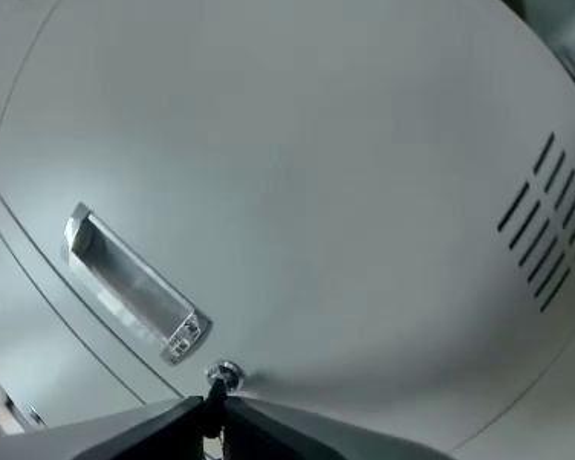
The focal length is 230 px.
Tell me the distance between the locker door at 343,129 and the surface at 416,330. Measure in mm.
91 mm

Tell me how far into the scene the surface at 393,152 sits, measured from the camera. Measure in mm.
95 mm

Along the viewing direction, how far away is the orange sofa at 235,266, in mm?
no orange sofa in view

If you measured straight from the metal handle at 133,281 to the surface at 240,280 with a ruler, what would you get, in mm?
59 mm

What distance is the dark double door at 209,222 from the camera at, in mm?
not visible

